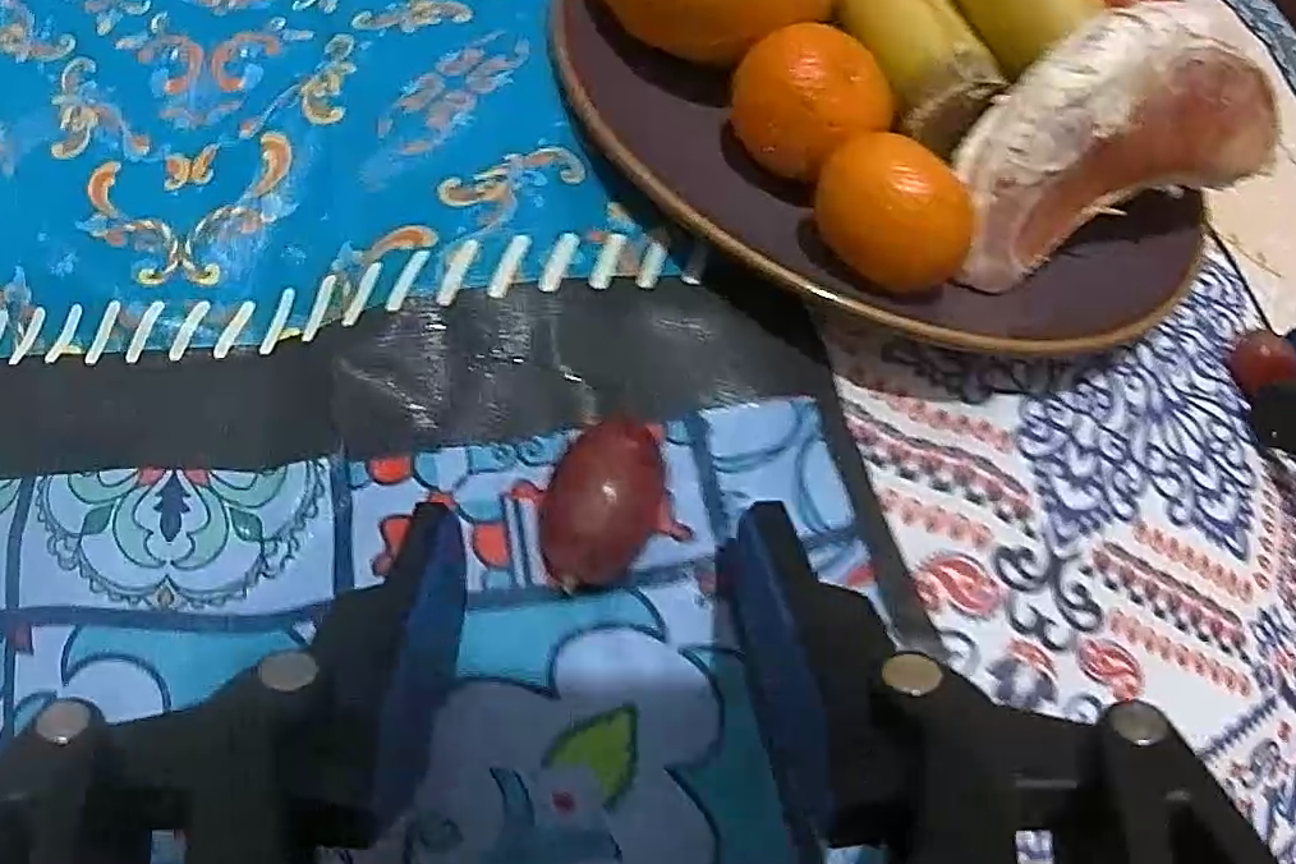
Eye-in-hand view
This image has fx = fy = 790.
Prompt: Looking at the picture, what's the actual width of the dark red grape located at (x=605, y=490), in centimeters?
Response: roughly 2.0cm

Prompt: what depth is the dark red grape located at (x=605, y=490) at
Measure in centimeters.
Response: roughly 12.5cm

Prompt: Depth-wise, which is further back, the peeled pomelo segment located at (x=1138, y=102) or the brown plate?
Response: the brown plate

